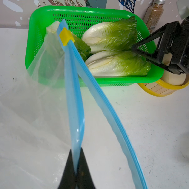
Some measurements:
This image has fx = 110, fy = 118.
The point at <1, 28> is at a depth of 34.5 centimetres.
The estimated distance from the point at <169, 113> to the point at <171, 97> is 6.3 centimetres.
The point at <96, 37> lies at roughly 34.3 centimetres from the camera.
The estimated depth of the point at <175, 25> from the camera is 21.7 centimetres.
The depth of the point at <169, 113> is 41.1 centimetres.
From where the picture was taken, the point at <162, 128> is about 38.2 centimetres away.
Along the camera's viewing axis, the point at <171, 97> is 44.1 centimetres out.
